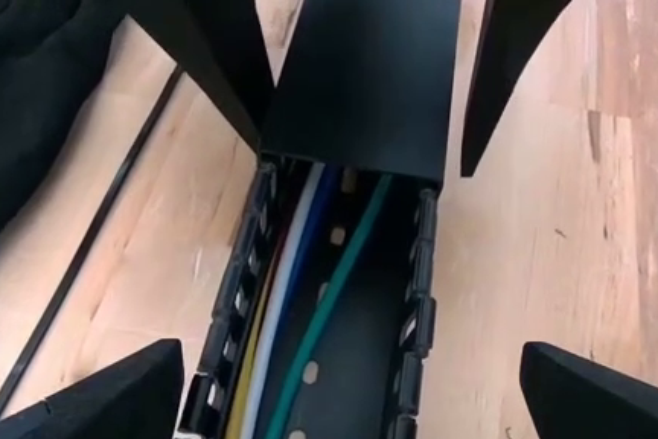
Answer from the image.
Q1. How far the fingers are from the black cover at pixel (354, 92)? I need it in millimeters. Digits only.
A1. 78

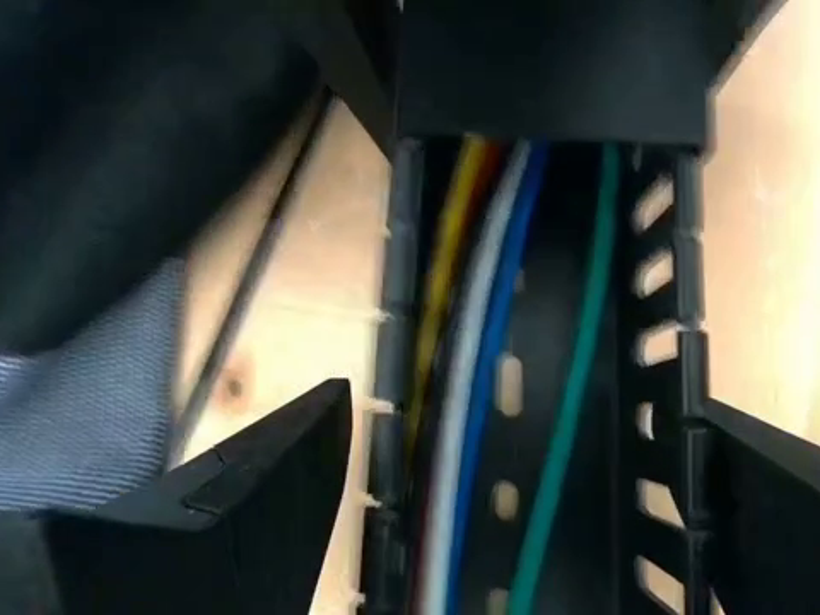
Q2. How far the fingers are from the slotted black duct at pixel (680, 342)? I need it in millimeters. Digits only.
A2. 35

